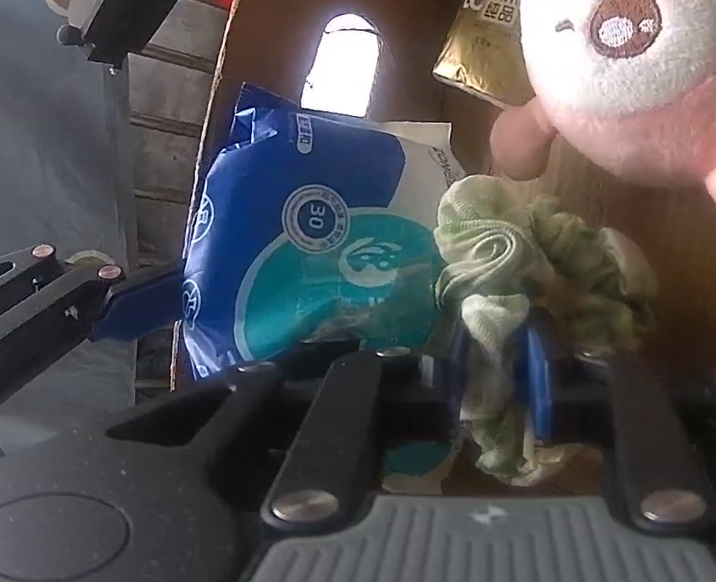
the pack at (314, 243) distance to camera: 17 cm
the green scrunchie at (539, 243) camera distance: 14 cm
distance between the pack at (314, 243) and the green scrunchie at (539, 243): 6 cm
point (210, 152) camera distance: 21 cm
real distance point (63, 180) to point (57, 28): 30 cm
